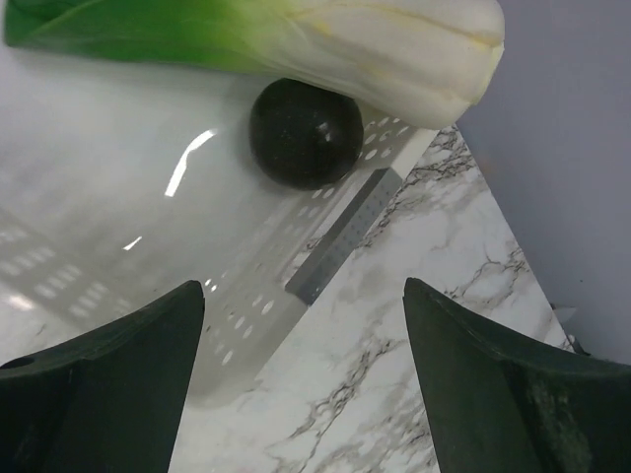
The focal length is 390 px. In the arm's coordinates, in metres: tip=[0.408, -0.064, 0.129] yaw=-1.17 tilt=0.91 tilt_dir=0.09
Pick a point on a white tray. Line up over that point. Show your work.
White tray: at (134, 192)
Going straight down, the gripper lands at: (247, 265)
Gap right in the image ≈ -0.066 m
Gap up in the image ≈ 0.045 m
Image right, in the arm's axes = (cos(yaw), sin(yaw)) = (cos(-1.17), sin(-1.17)) = (0.390, -0.921)
Image up, in the arm's axes = (-sin(yaw), cos(yaw)) = (0.921, 0.390)
Move = gap right · image right + gap up · image up = -0.066 · (0.390, -0.921) + 0.045 · (0.921, 0.390) = (0.016, 0.078) m
Goal = tip + move = (0.408, -0.064) + (0.016, 0.078) = (0.424, 0.014) m
Distance to move = √(0.016² + 0.078²) = 0.080 m
Lined up before the move (within 0.02 m)? 0.080 ≥ 0.02, so no
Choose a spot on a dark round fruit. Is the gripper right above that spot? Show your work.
Dark round fruit: at (306, 127)
Going straight down, the gripper lands at: (247, 265)
Gap right in the image ≈ 0.019 m
Gap up in the image ≈ 0.075 m
Image right, in the arm's axes = (cos(yaw), sin(yaw)) = (cos(-1.17), sin(-1.17)) = (0.390, -0.921)
Image up, in the arm's axes = (-sin(yaw), cos(yaw)) = (0.921, 0.390)
Move = gap right · image right + gap up · image up = 0.019 · (0.390, -0.921) + 0.075 · (0.921, 0.390) = (0.076, 0.012) m
Goal = tip + move = (0.408, -0.064) + (0.076, 0.012) = (0.484, -0.052) m
Distance to move = √(0.076² + 0.012²) = 0.077 m
Lined up (within 0.02 m)? 0.077 ≥ 0.02, so no
